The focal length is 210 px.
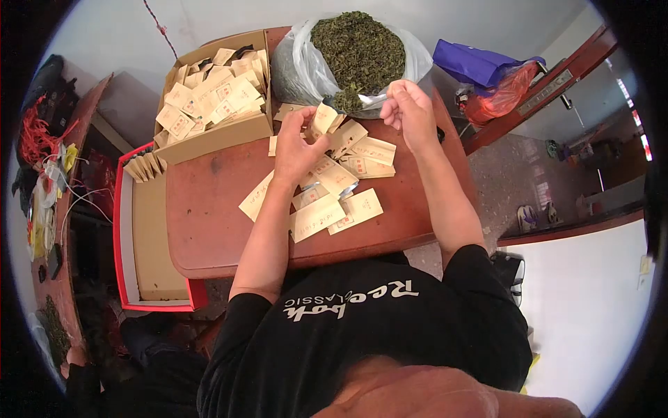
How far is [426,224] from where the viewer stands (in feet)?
1.449

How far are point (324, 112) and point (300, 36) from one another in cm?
22.2

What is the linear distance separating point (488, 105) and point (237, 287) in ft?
2.511

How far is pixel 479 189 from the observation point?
4.416ft

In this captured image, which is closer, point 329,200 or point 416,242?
point 329,200

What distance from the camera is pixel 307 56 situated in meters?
0.344

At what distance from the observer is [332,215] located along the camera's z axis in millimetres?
390

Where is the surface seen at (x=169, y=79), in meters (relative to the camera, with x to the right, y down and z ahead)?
(-0.419, -0.326, 0.348)

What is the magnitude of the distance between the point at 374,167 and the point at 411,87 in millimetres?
187

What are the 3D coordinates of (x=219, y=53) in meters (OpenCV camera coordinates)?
(-0.309, -0.416, 0.402)

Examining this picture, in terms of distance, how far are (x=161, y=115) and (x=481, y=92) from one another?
86.8cm

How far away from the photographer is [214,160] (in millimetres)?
410

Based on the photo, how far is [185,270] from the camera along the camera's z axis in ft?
1.256

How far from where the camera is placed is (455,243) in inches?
13.09

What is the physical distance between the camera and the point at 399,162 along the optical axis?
43.8 centimetres

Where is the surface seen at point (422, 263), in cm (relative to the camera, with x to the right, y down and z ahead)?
(53.5, 33.9, 119.0)

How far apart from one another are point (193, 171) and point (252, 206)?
0.181 m

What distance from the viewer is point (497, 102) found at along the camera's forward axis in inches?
17.01

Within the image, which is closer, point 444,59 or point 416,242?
point 416,242

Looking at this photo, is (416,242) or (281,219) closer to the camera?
(281,219)

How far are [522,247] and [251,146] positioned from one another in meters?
1.797
